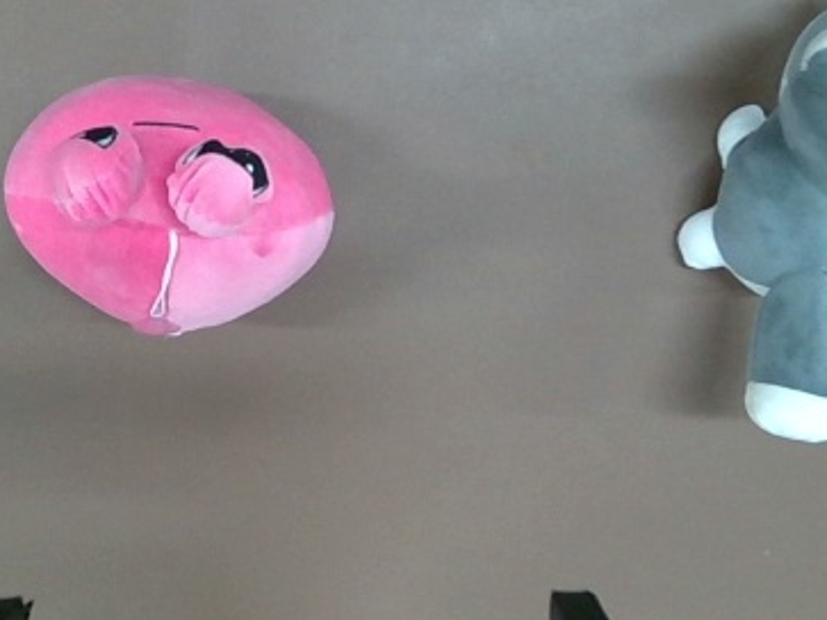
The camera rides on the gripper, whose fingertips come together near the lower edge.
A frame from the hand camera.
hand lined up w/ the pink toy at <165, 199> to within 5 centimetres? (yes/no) No
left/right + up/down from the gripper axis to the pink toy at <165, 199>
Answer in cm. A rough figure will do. Left 8 centimetres, up 7 centimetres
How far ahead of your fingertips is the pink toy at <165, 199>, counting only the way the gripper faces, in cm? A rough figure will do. 30 centimetres
